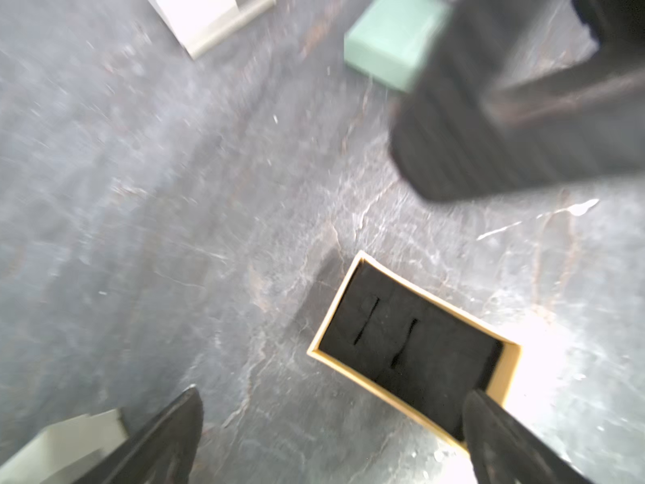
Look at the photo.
Only counting the approach direction, the mint green box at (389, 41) is forward of the fingertip plane by 0.132 metres.
To face the mint green box head-on, the arm should shift in its camera frame up.
The lateral offset of the mint green box from the gripper fingertips is 0.033 metres to the right.
